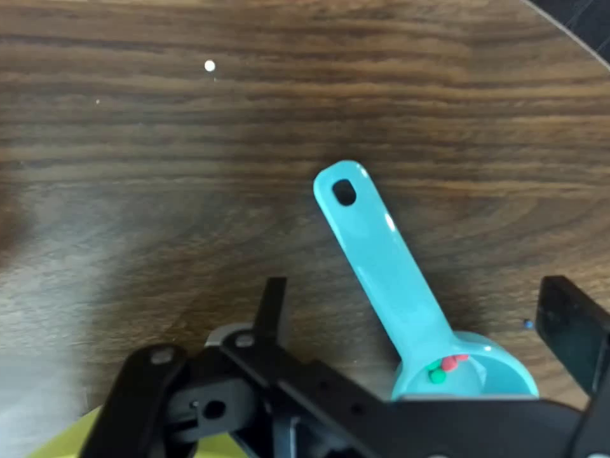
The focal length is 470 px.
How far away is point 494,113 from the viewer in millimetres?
172

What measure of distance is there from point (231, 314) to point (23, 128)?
0.107 meters

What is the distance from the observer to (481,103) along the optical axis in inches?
6.72

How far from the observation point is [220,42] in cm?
16.2

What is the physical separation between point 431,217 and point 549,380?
0.113m

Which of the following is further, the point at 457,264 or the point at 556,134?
the point at 457,264

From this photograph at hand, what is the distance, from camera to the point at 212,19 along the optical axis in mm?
159

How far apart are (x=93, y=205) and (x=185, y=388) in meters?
0.107

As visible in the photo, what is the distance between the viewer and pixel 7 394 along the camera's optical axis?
8.83 inches

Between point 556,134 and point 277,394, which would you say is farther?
point 556,134

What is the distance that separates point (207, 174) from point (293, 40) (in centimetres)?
5.9

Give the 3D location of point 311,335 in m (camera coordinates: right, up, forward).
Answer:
(0.003, -0.049, 0.213)

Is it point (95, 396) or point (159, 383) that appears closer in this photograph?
point (159, 383)

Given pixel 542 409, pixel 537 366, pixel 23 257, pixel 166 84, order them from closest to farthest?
pixel 542 409
pixel 166 84
pixel 23 257
pixel 537 366

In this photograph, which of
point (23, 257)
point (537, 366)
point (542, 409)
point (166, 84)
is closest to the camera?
point (542, 409)

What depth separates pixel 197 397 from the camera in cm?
11.1

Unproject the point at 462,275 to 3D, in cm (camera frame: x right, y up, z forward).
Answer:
(6.9, -2.0, 20.1)

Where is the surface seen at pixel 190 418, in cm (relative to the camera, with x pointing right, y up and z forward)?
(-2.7, -4.6, 11.3)

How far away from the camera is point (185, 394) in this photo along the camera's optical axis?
4.21 inches

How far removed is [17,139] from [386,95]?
0.136m

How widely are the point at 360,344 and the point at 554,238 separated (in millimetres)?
97

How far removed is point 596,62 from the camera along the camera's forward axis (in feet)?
0.540

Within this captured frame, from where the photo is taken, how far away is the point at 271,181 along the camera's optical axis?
7.19 inches
